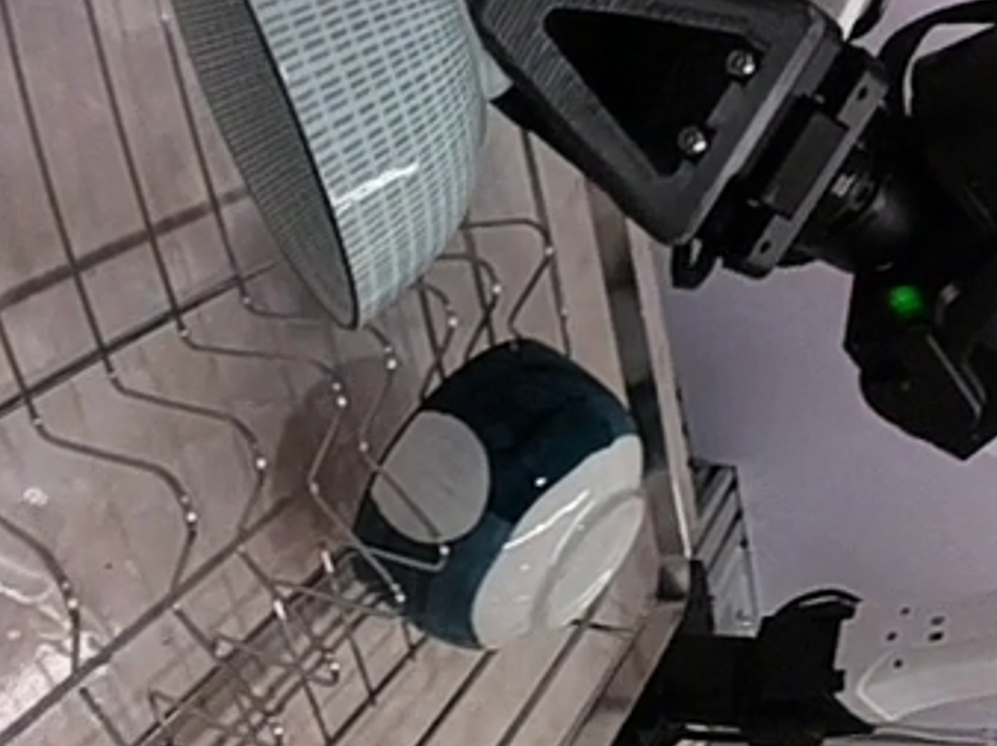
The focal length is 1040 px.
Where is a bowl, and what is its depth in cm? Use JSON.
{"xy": [514, 464], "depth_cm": 32.1}
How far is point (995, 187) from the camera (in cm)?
30.0
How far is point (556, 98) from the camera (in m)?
0.215
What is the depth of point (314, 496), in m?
0.385
